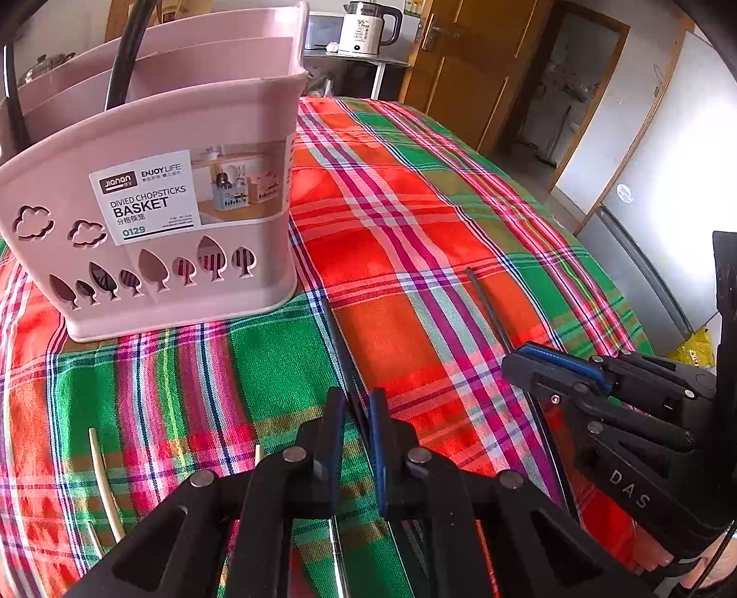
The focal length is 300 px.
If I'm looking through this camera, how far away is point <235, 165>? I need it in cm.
8.4
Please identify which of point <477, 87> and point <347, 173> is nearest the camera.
point <347, 173>
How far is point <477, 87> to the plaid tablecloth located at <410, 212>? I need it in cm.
143.6
